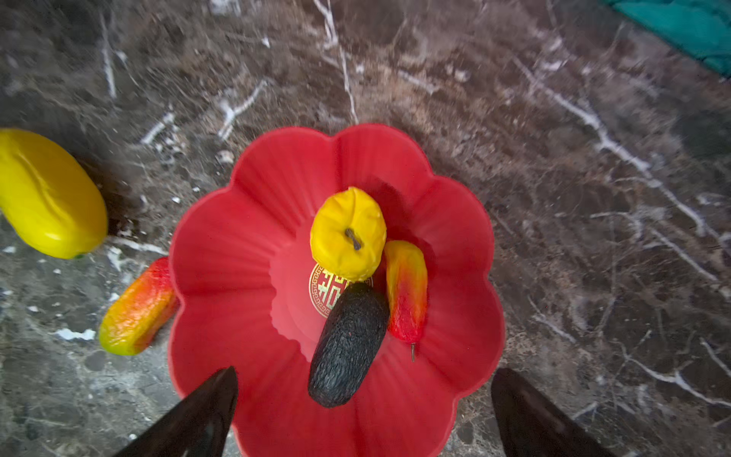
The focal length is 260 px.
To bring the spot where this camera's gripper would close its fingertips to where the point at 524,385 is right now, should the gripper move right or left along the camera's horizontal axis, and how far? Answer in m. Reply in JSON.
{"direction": "right", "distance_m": 0.050}

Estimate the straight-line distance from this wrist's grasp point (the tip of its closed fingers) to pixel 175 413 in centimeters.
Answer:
5.6

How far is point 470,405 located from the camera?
0.23m

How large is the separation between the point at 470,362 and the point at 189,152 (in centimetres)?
30.2

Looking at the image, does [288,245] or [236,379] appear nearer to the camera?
[236,379]

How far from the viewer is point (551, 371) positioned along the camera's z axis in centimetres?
24.2

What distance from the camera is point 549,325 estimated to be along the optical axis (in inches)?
9.73

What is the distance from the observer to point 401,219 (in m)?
0.24

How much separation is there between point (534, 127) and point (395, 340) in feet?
0.82

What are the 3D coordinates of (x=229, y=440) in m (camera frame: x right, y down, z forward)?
(-0.112, 0.163, 0.215)

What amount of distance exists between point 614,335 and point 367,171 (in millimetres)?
281

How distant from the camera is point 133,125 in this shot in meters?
0.25

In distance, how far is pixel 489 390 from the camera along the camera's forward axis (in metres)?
0.24

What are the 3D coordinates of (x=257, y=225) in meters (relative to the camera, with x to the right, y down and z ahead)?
(-0.092, -0.005, 0.224)

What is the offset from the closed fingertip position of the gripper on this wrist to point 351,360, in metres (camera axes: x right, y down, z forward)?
(-0.007, 0.036, 0.092)

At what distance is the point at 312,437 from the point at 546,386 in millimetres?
215

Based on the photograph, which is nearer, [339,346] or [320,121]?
[339,346]

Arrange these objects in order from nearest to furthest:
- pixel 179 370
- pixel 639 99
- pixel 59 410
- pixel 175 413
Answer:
1. pixel 175 413
2. pixel 179 370
3. pixel 59 410
4. pixel 639 99

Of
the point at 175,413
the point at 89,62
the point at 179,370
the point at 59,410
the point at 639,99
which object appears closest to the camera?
the point at 175,413

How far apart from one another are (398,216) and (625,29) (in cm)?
34.4

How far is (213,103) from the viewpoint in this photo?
0.26 m

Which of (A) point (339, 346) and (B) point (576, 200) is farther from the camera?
(B) point (576, 200)

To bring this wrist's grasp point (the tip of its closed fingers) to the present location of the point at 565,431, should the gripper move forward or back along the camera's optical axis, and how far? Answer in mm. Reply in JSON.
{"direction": "back", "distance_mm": 32}

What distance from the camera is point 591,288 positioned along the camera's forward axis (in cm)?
25.4

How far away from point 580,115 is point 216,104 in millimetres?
381

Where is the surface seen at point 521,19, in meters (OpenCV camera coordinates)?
(0.178, -0.224, 0.289)

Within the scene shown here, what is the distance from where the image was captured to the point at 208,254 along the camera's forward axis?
0.20 metres
